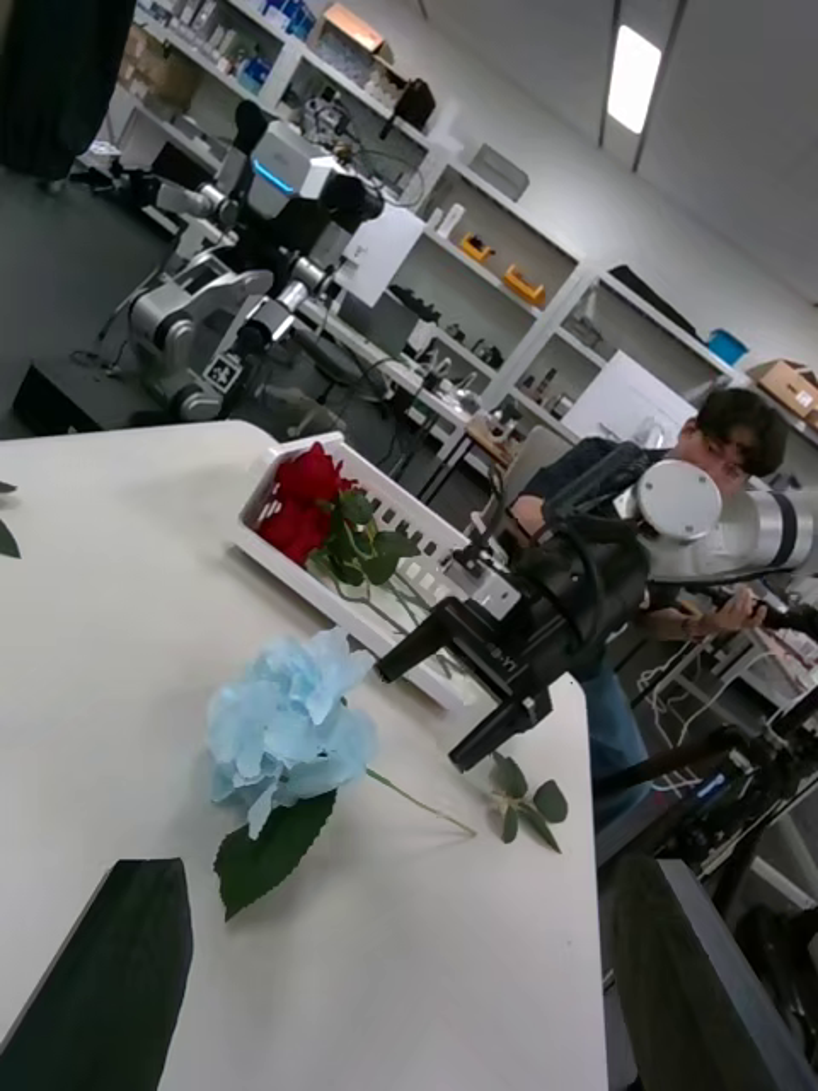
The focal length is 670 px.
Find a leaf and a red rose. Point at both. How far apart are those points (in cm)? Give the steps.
Leaf: pixel (242, 870), depth ≈ 41.4 cm
Red rose: pixel (297, 532), depth ≈ 74.1 cm
Difference across the image ≈ 21.8 cm
Depth difference = 74.1 - 41.4 = 32.7 cm
Total distance = √(difference across the image² + depth difference²) = √(21.8² + 32.7²) = 39.3 cm
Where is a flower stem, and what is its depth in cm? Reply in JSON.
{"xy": [387, 781], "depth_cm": 59.0}
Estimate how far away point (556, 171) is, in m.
5.245
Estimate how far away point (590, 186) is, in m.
5.237
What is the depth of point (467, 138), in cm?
527.3
